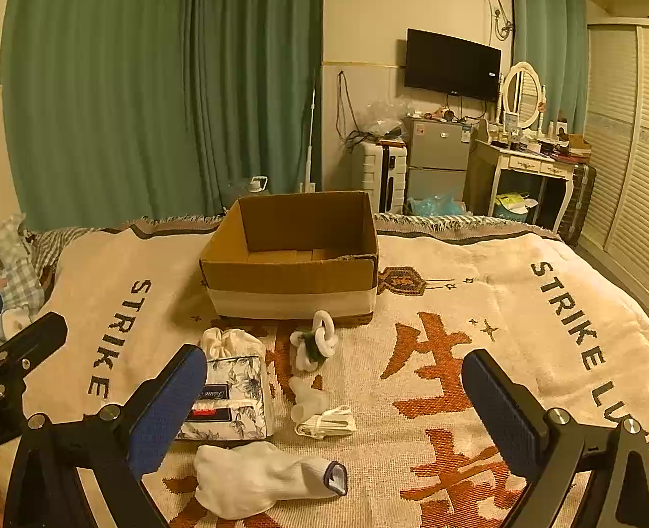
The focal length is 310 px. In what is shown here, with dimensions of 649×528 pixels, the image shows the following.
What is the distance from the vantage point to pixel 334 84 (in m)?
1.795

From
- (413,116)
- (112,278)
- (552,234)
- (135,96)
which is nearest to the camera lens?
(112,278)

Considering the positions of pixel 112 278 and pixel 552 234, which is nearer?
pixel 112 278

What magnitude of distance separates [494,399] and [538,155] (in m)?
2.187

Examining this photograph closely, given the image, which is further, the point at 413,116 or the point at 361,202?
the point at 413,116

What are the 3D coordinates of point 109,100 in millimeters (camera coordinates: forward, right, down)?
(941, -940, -699)

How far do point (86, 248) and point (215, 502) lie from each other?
1.880ft

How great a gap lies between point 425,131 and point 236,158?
1.321 metres

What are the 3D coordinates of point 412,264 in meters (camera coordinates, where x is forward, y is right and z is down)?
(0.504, 0.149, 0.001)

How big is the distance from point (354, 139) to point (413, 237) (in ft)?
5.174

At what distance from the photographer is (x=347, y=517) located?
197 millimetres

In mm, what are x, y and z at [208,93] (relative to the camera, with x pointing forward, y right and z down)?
(1796, -823, -1181)

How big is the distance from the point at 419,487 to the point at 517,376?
194mm

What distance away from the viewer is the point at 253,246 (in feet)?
1.743

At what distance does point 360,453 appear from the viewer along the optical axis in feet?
0.840

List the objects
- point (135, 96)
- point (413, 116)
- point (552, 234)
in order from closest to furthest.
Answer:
1. point (552, 234)
2. point (135, 96)
3. point (413, 116)

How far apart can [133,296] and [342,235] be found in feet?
1.227

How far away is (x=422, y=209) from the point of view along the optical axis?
1.545 metres

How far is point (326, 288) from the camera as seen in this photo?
356mm

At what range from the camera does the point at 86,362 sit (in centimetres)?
33.0

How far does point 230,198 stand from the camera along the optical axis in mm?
2056

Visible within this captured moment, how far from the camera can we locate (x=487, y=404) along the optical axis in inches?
3.19

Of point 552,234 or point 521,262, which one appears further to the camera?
point 552,234
